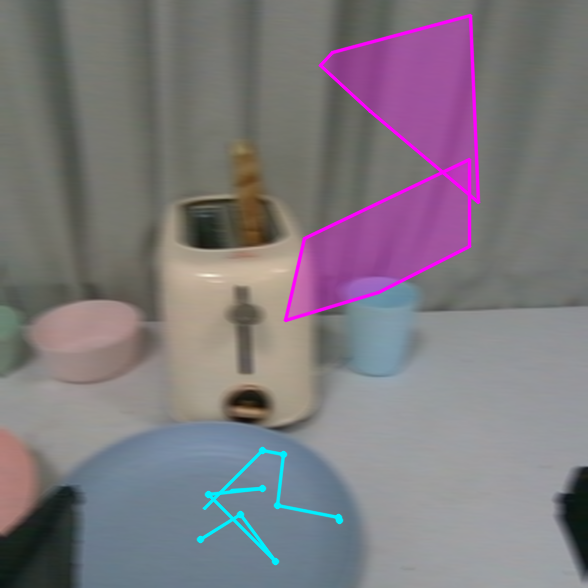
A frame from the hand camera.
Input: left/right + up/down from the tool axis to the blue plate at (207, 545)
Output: Left: 0.039 metres, down: 0.261 metres.
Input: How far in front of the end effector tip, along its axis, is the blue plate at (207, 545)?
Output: Approximately 0.225 metres.
